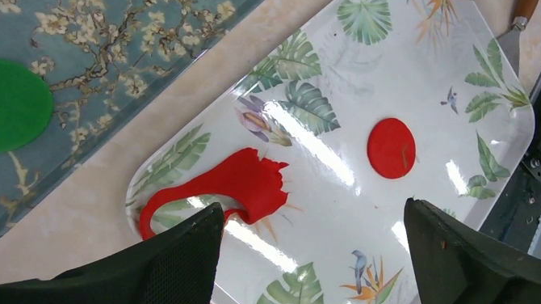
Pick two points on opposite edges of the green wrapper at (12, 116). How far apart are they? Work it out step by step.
Physical size ≈ 6.0 cm
Edges: (12, 61), (12, 150)
Size in pixels = 150 - 61 = 89 px
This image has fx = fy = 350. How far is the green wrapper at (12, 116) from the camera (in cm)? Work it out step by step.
Distance = focal length · physical size / size in pixels = 350 · 6.0 / 89 = 23.6 cm
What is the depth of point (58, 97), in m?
0.246
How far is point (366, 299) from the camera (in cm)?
35.9
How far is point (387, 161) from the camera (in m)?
0.373
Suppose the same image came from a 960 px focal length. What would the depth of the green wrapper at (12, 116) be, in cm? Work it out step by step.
Distance = focal length · physical size / size in pixels = 960 · 6.0 / 89 = 64.7 cm
